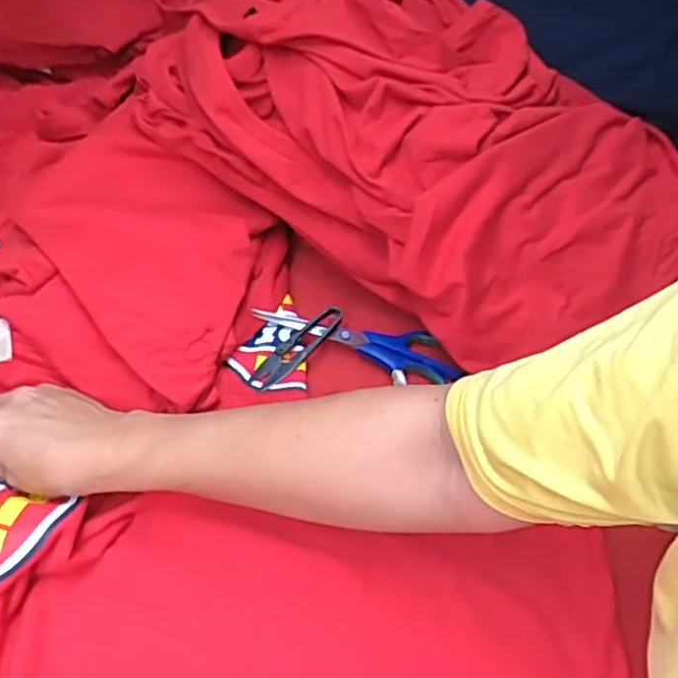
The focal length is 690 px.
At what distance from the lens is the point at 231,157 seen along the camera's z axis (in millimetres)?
571

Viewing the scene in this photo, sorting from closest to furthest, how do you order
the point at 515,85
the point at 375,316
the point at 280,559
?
the point at 280,559 → the point at 515,85 → the point at 375,316

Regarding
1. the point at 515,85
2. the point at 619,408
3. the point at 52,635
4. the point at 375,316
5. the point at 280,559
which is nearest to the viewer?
the point at 619,408

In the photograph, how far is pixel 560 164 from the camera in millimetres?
553

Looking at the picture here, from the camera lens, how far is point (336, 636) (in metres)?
0.43

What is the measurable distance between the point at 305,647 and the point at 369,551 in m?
0.07

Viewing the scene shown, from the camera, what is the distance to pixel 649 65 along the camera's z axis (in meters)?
0.66

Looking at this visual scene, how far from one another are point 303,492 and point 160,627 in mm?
126

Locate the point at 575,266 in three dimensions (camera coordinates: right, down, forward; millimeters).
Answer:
(185, -57, 549)

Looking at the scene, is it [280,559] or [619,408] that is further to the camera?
[280,559]

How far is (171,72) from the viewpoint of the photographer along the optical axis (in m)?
0.58

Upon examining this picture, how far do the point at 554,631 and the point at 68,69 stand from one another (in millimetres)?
778

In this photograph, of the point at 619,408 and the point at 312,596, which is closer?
the point at 619,408

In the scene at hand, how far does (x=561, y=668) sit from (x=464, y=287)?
0.26m

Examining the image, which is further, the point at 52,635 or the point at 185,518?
the point at 185,518

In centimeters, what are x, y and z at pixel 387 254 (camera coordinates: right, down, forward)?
(4.0, -7.0, 56.9)

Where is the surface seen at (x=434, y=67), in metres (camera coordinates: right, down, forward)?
(0.077, -0.219, 0.552)

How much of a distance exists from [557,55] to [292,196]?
286mm

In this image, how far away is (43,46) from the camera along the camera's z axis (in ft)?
2.56

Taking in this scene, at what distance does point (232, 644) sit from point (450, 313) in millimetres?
278

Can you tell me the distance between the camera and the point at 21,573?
0.40 m

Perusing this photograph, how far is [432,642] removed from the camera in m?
0.44

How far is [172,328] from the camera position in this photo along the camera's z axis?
0.51 meters
